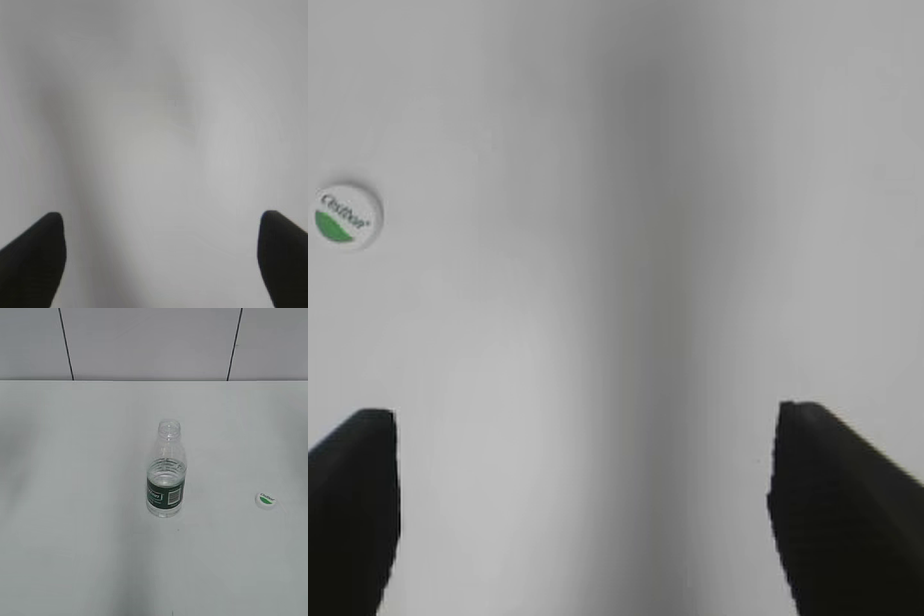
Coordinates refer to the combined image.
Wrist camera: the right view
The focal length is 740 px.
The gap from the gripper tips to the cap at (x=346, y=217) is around 0.264 m.
